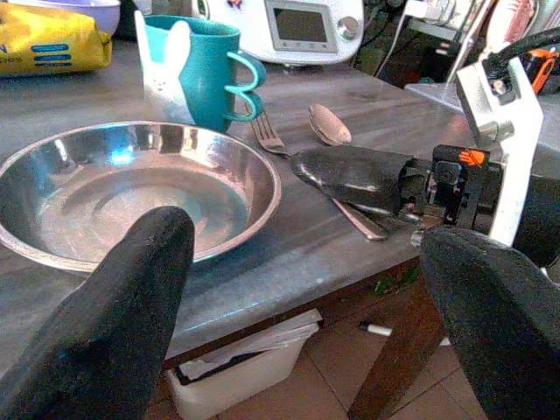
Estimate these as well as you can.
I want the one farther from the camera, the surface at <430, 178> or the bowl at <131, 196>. The bowl at <131, 196> is further away.
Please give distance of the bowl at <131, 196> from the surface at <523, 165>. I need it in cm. Close to 22.3 centimeters.
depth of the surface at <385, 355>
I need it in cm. Its depth is about 63.8 centimeters.
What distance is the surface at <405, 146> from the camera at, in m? The camera is 0.374 meters from the surface at <405, 146>.
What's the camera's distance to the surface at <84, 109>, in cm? It's about 33.5 centimeters away.
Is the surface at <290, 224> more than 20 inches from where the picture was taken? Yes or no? no
